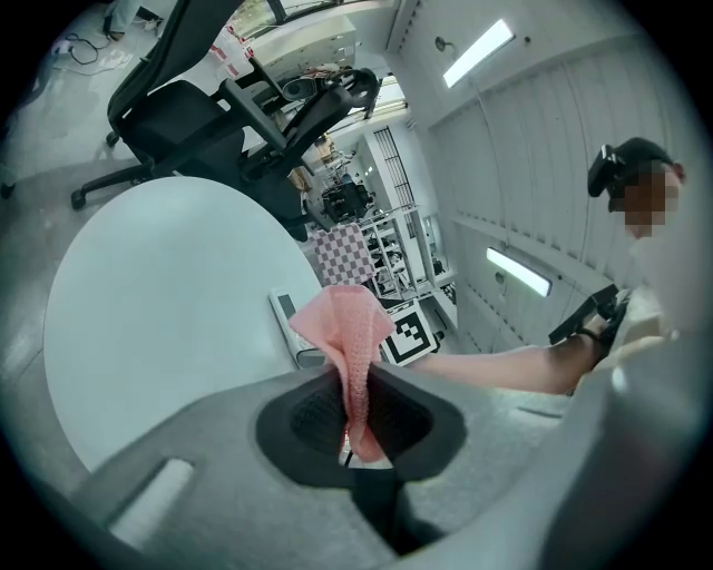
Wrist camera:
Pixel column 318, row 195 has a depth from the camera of 3.028 m.
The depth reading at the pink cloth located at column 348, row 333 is 0.100 m.
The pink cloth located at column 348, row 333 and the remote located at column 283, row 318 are 0.167 m apart.
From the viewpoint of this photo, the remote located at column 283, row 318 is 0.232 m away.
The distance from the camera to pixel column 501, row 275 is 2.146 m.
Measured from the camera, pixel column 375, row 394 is 0.090 m away.
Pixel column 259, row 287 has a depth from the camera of 0.230 m.
